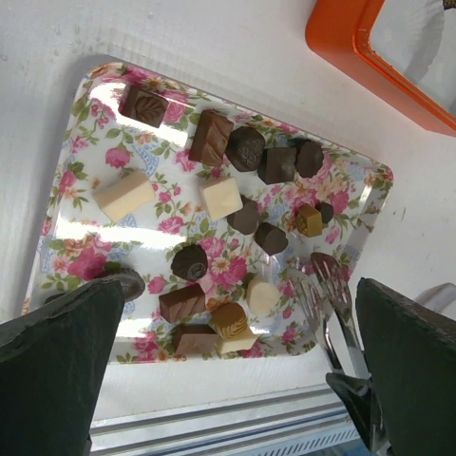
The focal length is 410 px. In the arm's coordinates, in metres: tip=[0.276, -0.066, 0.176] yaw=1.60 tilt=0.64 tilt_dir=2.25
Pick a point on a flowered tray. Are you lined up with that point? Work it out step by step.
Flowered tray: pixel (114, 146)
Going straight down, the gripper lands at: (114, 158)
Gap right in the picture ≈ 0.001 m
Gap up in the picture ≈ 0.008 m
Picture right, in the arm's axes = (cos(yaw), sin(yaw)) = (cos(1.60), sin(1.60)) = (-0.029, 1.000)
Picture up, in the arm's axes = (-sin(yaw), cos(yaw)) = (-1.000, -0.029)
Move = gap right * picture right + gap up * picture up = 0.001 * (-0.029, 1.000) + 0.008 * (-1.000, -0.029) = (-0.008, 0.001) m
Target = tip + move = (0.276, -0.066) + (-0.008, 0.001) = (0.268, -0.065) m
Distance to move = sqrt((-0.008)^2 + 0.001^2) = 0.008 m
Lined up (within 0.02 m)? 0.008 < 0.02, so yes
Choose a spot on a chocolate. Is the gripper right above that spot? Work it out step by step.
Chocolate: pixel (212, 132)
Going straight down, the gripper lands at: (114, 158)
Gap right in the picture ≈ 0.065 m
Gap up in the picture ≈ 0.012 m
Picture right, in the arm's axes = (cos(yaw), sin(yaw)) = (cos(1.60), sin(1.60)) = (-0.029, 1.000)
Picture up, in the arm's axes = (-sin(yaw), cos(yaw)) = (-1.000, -0.029)
Move = gap right * picture right + gap up * picture up = 0.065 * (-0.029, 1.000) + 0.012 * (-1.000, -0.029) = (-0.014, 0.065) m
Target = tip + move = (0.276, -0.066) + (-0.014, 0.065) = (0.262, -0.001) m
Distance to move = sqrt((-0.014)^2 + 0.065^2) = 0.066 m
Lined up (within 0.02 m)? 0.066 >= 0.02, so no
